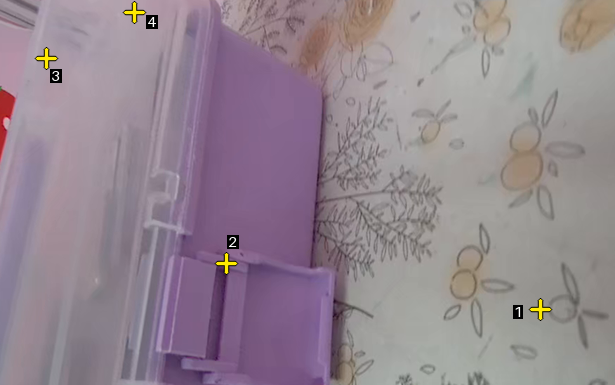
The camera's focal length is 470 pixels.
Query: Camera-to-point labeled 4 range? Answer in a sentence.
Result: Seen from the camera, the point labeled 4 lies at a depth of 7.6 inches.
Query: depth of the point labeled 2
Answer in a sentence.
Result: The camera sees the point labeled 2 at a depth of 6.8 inches.
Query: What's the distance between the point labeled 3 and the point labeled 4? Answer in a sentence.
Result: The distance of the point labeled 3 from the point labeled 4 is about 1.5 inches.
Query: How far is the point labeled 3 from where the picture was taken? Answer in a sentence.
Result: The camera depth at the point labeled 3 is 7.0 inches.
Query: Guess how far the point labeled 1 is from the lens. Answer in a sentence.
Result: Looking through the camera, the point labeled 1 is about 5.2 inches away.
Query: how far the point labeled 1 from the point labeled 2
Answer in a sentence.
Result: In the real scene, the point labeled 1 and the point labeled 2 are separated by 4.1 inches, point to point.
